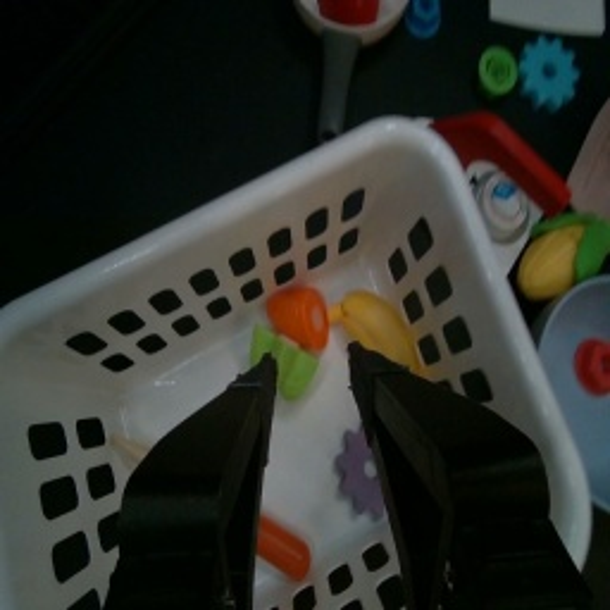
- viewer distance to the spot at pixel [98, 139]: 0.33 metres
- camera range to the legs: no legs visible
